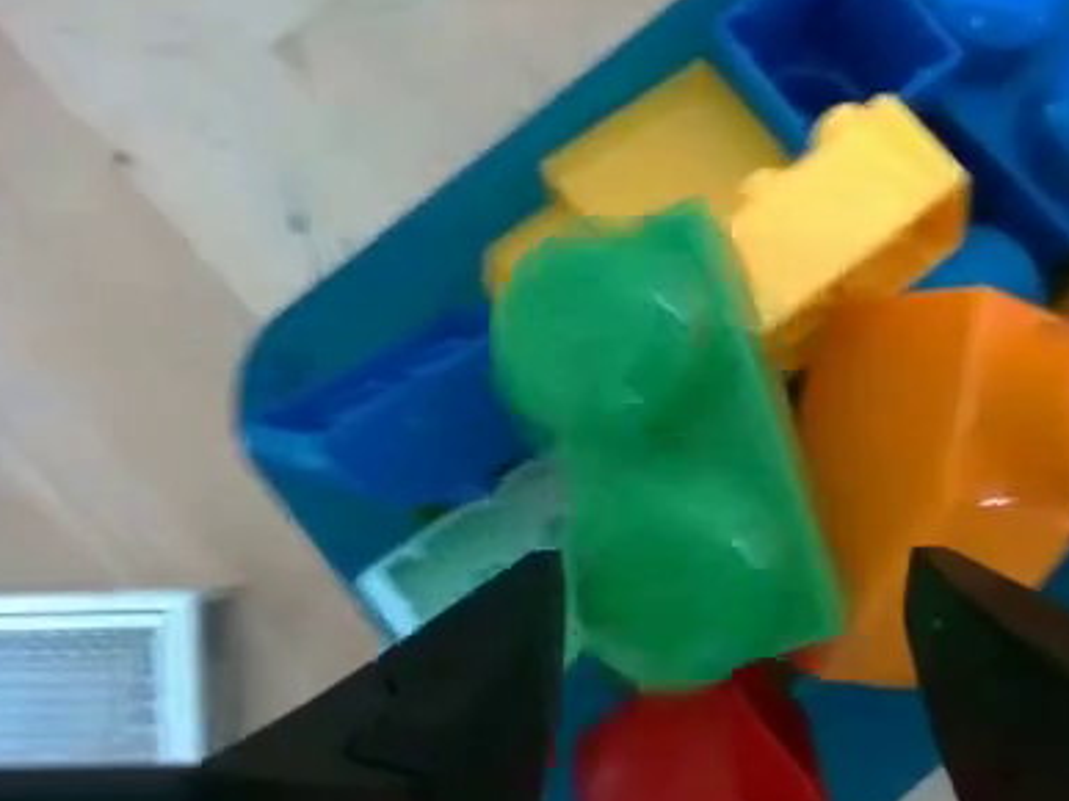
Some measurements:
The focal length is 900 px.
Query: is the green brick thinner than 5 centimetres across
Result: yep
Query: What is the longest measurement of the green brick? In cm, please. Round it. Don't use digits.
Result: six centimetres
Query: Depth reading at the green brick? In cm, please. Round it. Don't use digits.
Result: eleven centimetres
